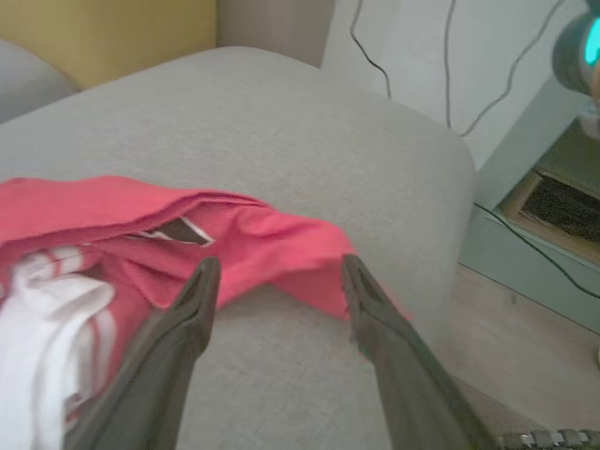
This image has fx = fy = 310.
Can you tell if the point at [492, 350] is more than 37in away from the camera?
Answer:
nope
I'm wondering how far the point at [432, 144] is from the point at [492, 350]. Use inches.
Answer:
approx. 20.5in
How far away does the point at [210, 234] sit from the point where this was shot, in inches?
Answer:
approx. 8.2in
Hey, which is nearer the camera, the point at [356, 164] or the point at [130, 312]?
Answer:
the point at [130, 312]
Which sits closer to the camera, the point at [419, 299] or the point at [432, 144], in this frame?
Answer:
the point at [419, 299]
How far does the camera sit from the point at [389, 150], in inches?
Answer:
approx. 16.6in
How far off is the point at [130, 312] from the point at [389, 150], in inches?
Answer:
approx. 14.4in
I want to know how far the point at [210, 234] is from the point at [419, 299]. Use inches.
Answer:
approx. 7.6in
